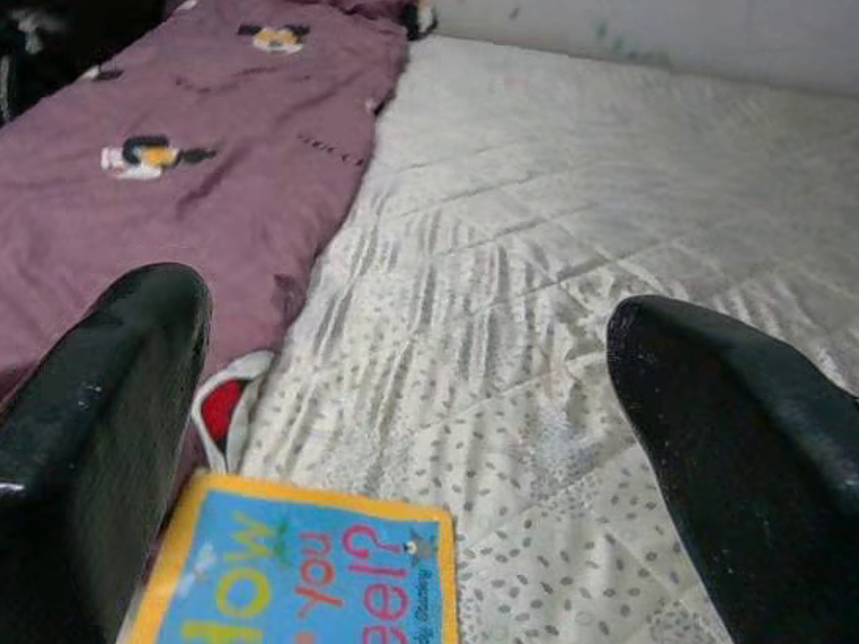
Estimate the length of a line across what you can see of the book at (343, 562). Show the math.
Physical size: about 18.7 cm
Endpoints: (157, 562), (454, 562)
Apparent size = 454 - 157 = 297 px
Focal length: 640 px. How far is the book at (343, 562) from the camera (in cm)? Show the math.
Distance = focal length * physical size / apparent size = 640 * 18.7 / 297 = 40.3 cm
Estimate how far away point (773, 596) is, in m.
0.07
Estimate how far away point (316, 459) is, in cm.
48.0
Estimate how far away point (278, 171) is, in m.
0.77
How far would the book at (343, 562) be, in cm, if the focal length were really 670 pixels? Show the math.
Distance = focal length * physical size / apparent size = 670 * 18.7 / 297 = 42.2 cm
